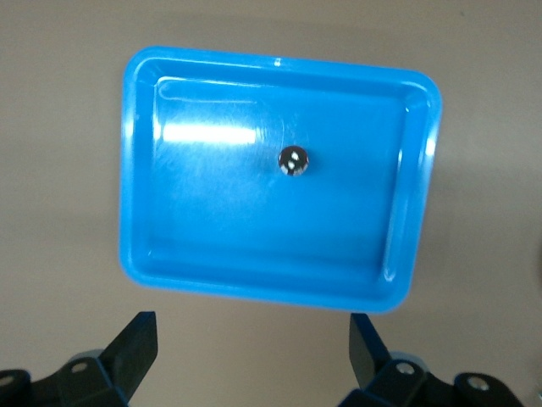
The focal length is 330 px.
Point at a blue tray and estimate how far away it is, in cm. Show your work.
Position in the image: (217, 220)
Endpoints: (121, 162), (426, 195)
Size in the image = √((426 − 121)² + (195 − 162)²) = 307 px
Real size ≈ 33.5 cm
Depth = focal length × real size / size in the image = 330 × 33.5 / 307 = 36.0 cm
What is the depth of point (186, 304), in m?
0.413
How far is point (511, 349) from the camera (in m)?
0.410
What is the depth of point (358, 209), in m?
0.386
